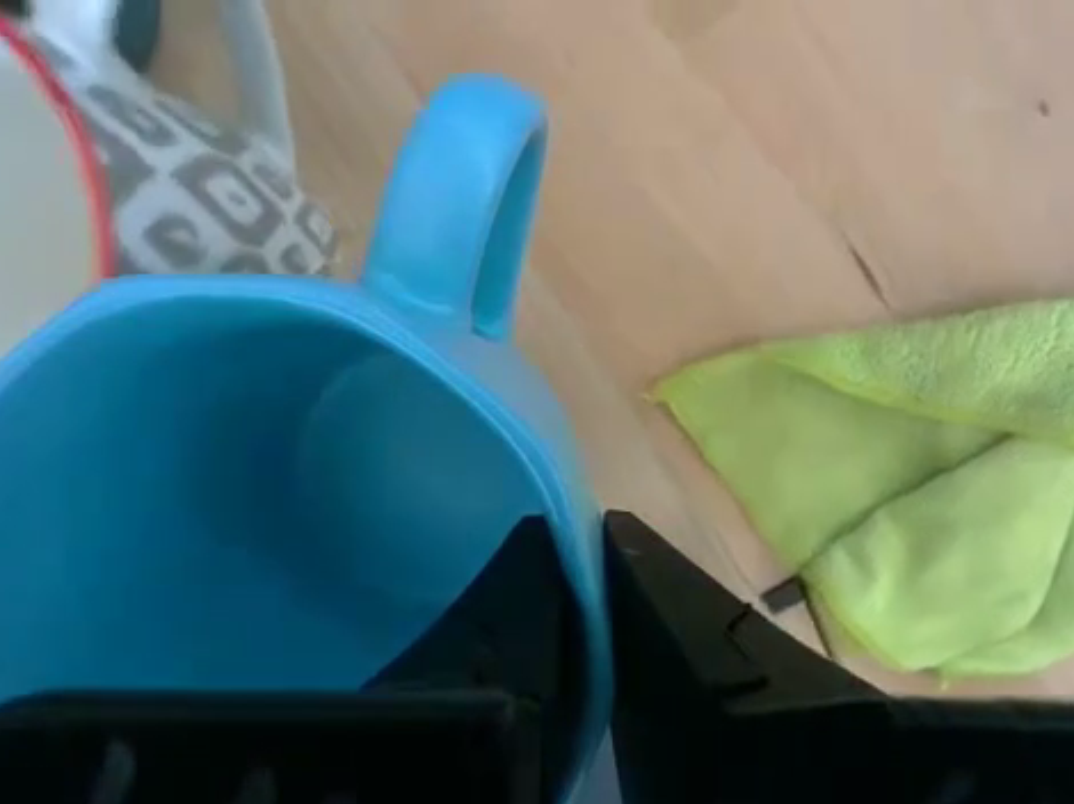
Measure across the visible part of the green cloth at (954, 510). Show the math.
Physical span ≈ 15.6 cm
Edge pixels: (925, 324), (979, 671)
Apparent span = √((979 - 925)² + (671 - 324)²) = 351 px
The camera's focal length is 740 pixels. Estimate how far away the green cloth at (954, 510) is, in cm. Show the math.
Distance from the camera = focal length × physical span / apparent span = 740 × 15.6 / 351 = 32.9 cm
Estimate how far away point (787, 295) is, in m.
0.326
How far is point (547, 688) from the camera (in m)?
0.061
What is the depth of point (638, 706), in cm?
7.5
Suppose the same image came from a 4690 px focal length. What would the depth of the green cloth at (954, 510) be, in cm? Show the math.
Distance from the camera = focal length × physical span / apparent span = 4690 × 15.6 / 351 = 208.4 cm
